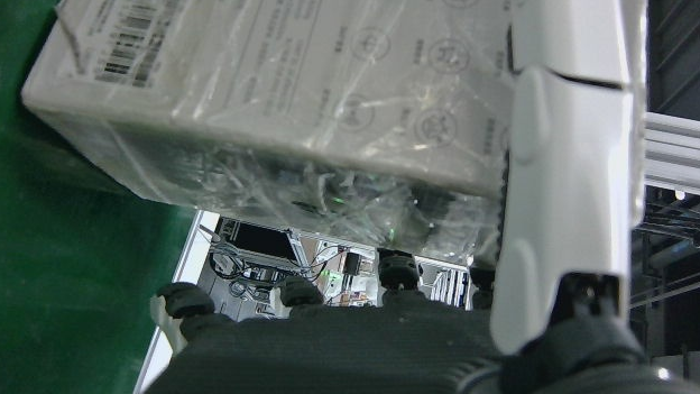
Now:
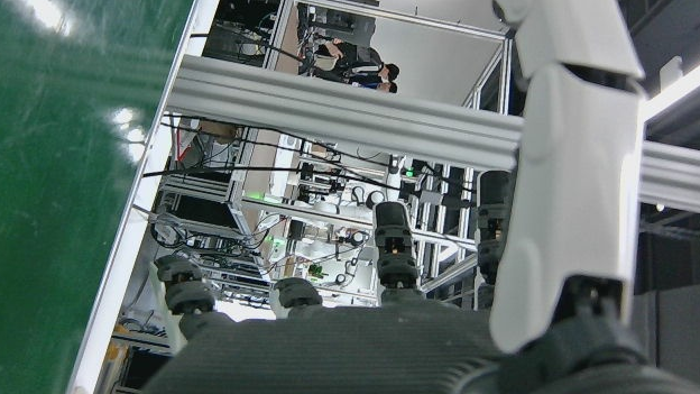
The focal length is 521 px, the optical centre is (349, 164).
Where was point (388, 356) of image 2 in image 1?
on the gripper
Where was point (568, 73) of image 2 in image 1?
moved
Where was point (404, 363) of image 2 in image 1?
on the gripper
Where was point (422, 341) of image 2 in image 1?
on the gripper
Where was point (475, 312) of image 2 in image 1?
on the gripper
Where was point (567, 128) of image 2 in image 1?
moved
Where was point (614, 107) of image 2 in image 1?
moved
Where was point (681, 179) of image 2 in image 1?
out of view
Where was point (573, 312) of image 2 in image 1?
on the gripper
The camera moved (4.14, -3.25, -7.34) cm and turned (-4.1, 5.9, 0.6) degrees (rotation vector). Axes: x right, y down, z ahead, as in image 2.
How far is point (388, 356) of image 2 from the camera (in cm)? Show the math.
Match in image 1: it moves with the camera, so can't triangulate
Estimated depth ≈ 9.4 cm
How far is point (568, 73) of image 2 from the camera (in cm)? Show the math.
Match in image 1: it moved, so can't triangulate
Estimated depth ≈ 10.4 cm
